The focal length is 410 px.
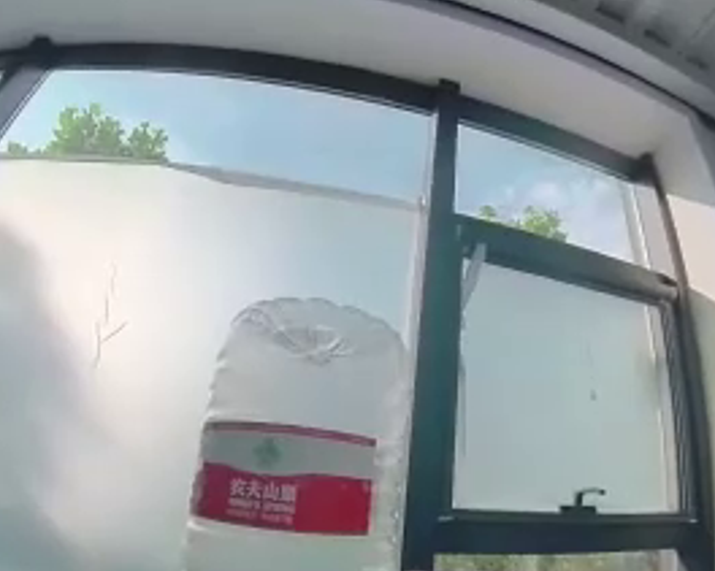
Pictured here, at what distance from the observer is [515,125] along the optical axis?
1523 millimetres

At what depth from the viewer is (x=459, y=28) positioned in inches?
51.75

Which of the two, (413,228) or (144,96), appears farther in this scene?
(144,96)

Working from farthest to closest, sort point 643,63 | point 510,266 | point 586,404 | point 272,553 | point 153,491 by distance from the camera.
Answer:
point 643,63, point 510,266, point 586,404, point 153,491, point 272,553

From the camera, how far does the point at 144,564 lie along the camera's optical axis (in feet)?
2.478

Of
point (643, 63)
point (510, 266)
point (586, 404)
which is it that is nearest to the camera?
point (586, 404)

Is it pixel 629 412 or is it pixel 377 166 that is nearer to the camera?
pixel 629 412

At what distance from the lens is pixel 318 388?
15.44 inches

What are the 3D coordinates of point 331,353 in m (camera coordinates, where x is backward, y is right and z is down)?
(-0.414, -0.027, 0.068)

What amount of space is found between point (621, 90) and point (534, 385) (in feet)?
3.889

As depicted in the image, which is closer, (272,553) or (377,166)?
(272,553)

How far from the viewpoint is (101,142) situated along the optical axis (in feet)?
4.341

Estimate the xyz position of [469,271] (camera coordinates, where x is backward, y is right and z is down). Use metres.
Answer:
(-1.122, 0.310, -0.044)

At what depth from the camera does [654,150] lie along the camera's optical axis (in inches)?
58.65

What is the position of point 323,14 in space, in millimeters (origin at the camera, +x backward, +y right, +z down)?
(-1363, -136, -939)

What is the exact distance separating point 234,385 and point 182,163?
43.04 inches

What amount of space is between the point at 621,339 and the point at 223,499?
1236mm

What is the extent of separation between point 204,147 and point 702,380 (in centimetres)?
178.0

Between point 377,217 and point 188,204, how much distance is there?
0.559m

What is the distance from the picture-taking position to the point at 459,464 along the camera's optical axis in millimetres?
898

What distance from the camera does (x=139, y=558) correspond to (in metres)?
0.760

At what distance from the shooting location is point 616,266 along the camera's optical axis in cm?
120.6

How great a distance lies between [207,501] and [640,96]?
5.937 ft
